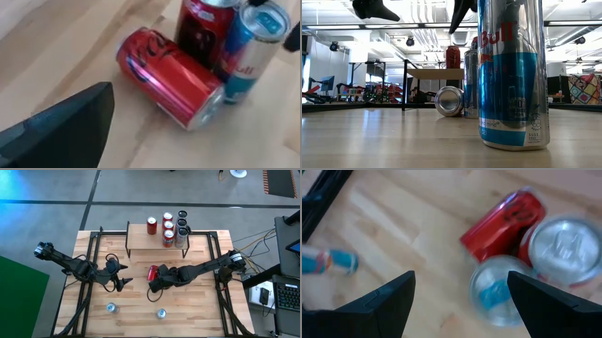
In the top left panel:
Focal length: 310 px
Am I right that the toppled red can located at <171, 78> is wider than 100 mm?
No.
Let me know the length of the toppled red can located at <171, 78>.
Approx. 125 mm.
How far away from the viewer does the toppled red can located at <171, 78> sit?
Approx. 324 mm.
